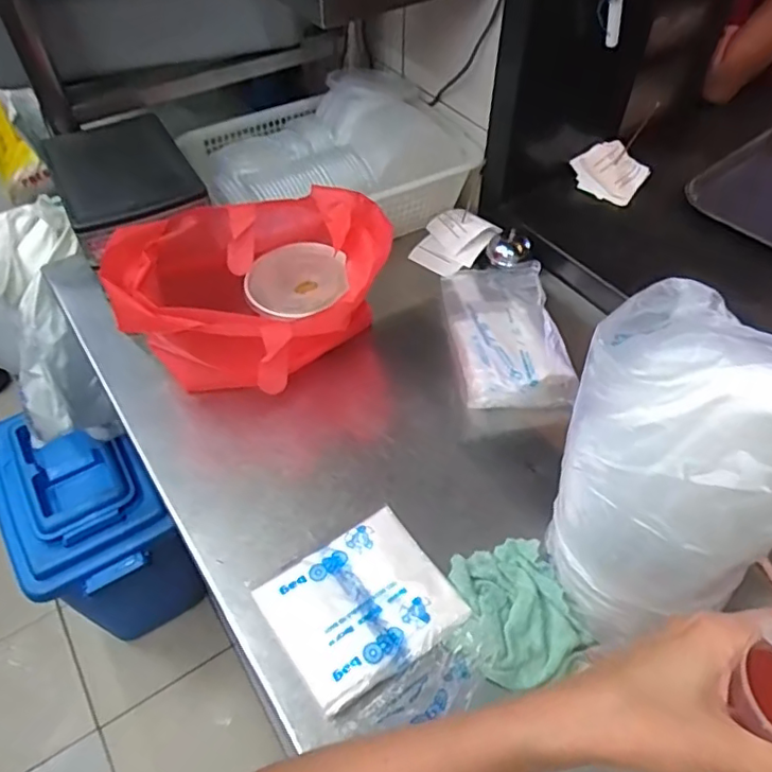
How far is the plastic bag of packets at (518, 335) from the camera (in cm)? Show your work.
Endpoints: (489, 267), (525, 408)
Actual span ~ 18.3 cm
Span in pixels = sqrt((525 - 489)**2 + (408 - 267)**2) = 146 px
Focal length ~ 620 px
Distance from the camera = focal length * actual span / span in pixels = 620 * 18.3 / 146 = 77.7 cm
